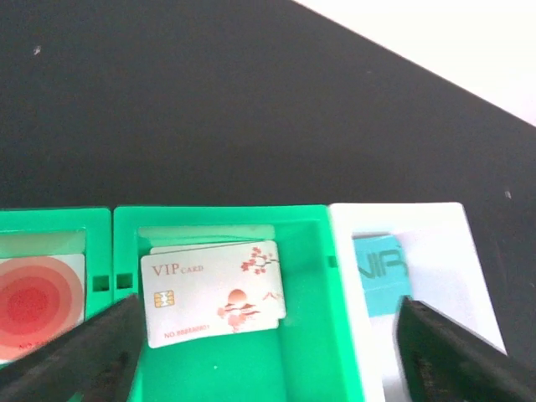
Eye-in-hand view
Distance of the red-circle card at column 42, row 288 from the lens, in inches?
7 inches

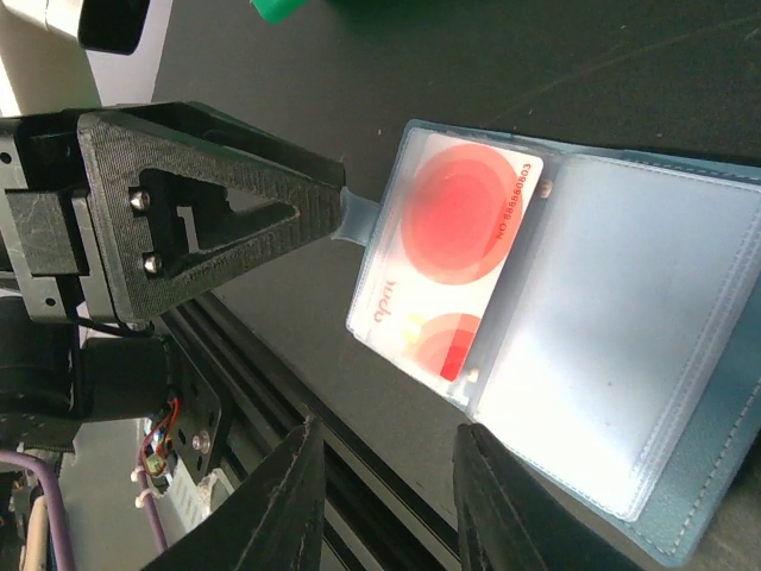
Distance of the red circle at column 460, row 220 from the lens, in inches?
7 inches

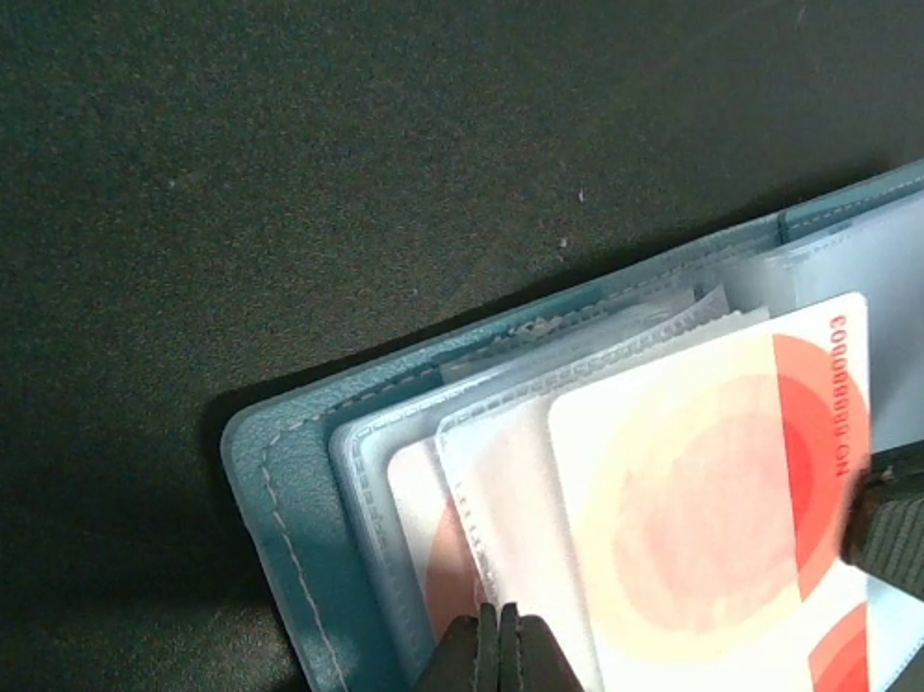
Distance of the card holder at column 275, row 442 from the lens, in inches?
3 inches

